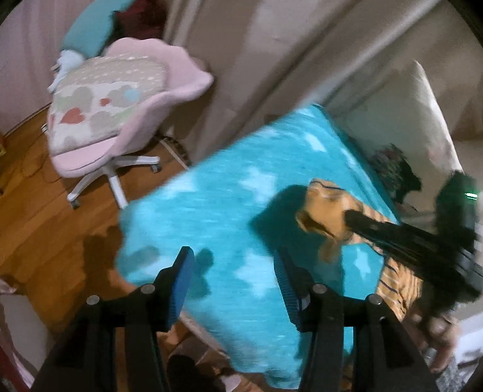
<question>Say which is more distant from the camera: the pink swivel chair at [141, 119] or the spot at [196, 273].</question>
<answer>Looks like the pink swivel chair at [141, 119].</answer>
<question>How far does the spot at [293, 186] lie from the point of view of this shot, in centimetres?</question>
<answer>The depth is 28.1 centimetres.</answer>
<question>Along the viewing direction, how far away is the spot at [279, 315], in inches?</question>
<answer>The camera is 7.7 inches from the spot at [279, 315].</answer>
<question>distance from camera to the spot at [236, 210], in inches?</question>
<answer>8.9 inches, roughly.</answer>
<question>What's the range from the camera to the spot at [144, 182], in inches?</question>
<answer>Approximately 35.5 inches.</answer>
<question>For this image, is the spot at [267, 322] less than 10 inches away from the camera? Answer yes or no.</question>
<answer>Yes.</answer>
